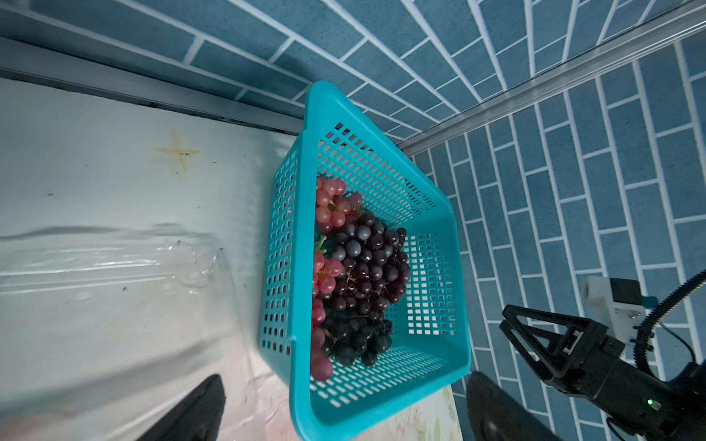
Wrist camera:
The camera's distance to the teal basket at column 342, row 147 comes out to 27.4 cm.
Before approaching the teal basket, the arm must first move 0.4 cm to the left and 4.6 cm up.
